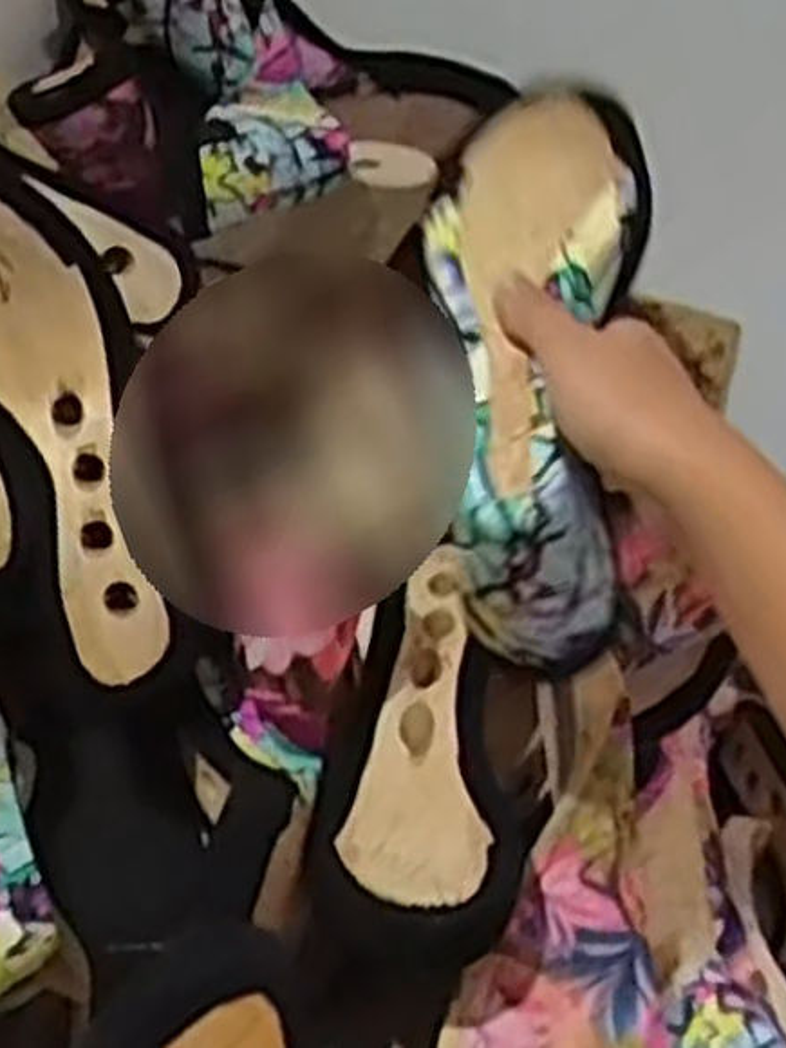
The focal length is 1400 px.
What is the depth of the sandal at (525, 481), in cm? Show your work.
Edges: (544, 91), (514, 663)
True span ≈ 21.6 cm
Apparent span = √((544 − 514)² + (663 − 91)²) = 573 px
Depth = focal length × true span ÷ apparent span = 1400 × 21.6 ÷ 573 = 52.8 cm
